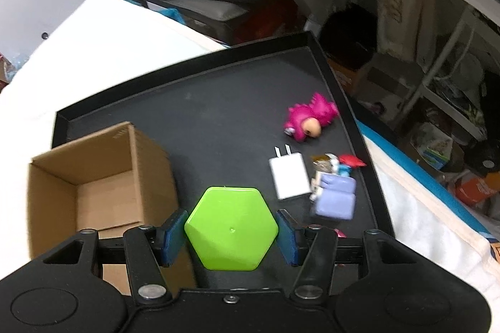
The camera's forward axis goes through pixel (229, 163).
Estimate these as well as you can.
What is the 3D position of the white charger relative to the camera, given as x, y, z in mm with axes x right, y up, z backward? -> (59, -18, -272)
